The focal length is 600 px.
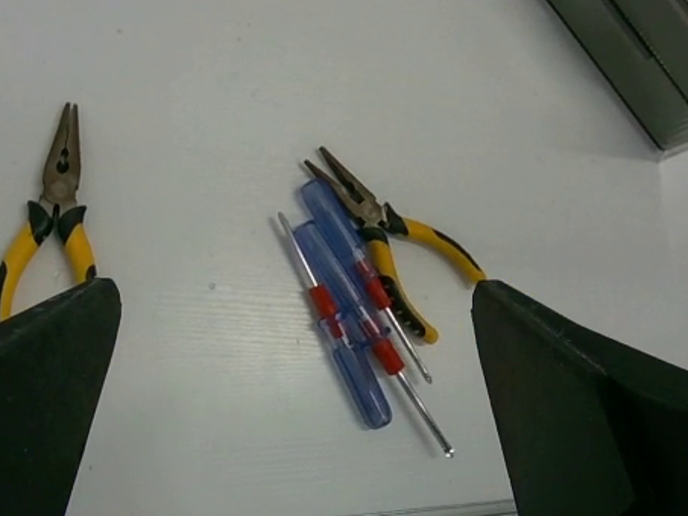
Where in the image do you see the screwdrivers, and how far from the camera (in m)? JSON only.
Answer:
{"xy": [345, 308], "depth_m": 0.400}

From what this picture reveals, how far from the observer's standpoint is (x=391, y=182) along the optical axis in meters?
0.449

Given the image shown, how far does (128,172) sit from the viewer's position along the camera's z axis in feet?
1.228

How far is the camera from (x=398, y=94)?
0.470 metres

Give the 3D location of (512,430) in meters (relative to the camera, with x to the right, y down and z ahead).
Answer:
(0.035, 0.035, 0.126)

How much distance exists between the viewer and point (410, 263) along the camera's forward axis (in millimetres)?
442

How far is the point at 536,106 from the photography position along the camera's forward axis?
524mm

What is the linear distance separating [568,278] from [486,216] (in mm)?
89

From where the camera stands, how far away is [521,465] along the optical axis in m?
0.121

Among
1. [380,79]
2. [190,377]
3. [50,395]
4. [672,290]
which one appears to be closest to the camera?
[50,395]

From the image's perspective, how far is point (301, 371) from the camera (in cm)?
39.4

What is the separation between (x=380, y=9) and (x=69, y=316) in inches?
16.96

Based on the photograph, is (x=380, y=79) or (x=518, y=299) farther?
(x=380, y=79)

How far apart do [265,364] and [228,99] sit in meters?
0.186

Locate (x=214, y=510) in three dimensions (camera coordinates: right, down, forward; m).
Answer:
(-0.077, 0.150, 0.357)

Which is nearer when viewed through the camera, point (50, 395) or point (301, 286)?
point (50, 395)

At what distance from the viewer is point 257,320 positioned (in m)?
0.389

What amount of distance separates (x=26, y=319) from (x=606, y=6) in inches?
21.78
